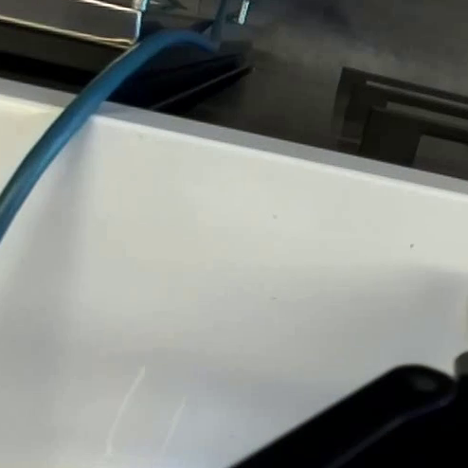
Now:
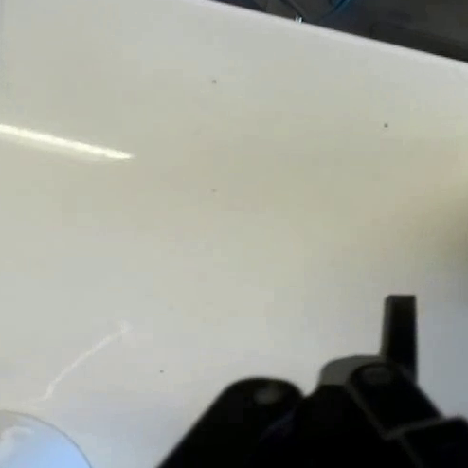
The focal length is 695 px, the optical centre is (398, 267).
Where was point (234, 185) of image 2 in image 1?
[290, 294]
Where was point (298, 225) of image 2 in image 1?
[342, 321]
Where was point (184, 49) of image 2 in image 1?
[250, 193]
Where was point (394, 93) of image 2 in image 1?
[418, 222]
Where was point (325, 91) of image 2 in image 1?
[364, 222]
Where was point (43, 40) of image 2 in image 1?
[131, 188]
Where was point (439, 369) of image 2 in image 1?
hidden
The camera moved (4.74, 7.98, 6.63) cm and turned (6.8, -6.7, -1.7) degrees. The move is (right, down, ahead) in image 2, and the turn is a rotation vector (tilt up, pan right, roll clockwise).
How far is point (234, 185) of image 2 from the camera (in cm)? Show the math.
In image 1: (290, 294)
Lens distortion: small
Without the rotation = (290, 294) rotated by (-6.8, 6.7, 1.7) degrees = (369, 375)
Parallax in y = 375 - 185 = 190 px
Pixels from centre = 375 - 267 = 108 px
Depth = (focal length · move down - pixels from centre · move ahead) / parallax = (695 · 7.98 - 108 · 6.63) / 190 = (5546.1 - 716.04) / 190 = 4830.06 / 190 = 25.4 cm
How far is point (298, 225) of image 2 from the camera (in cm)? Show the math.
In image 1: (342, 321)
Lens distortion: small
Without the rotation = (342, 321) rotated by (-6.8, 6.7, 1.7) degrees = (420, 404)
Parallax in y = 404 - 225 = 179 px
Pixels from centre = 404 - 267 = 137 px
Depth = (focal length · move down - pixels from centre · move ahead) / parallax = (695 · 7.98 - 137 · 6.63) / 179 = (5546.1 - 908.31) / 179 = 4637.79 / 179 = 25.9 cm
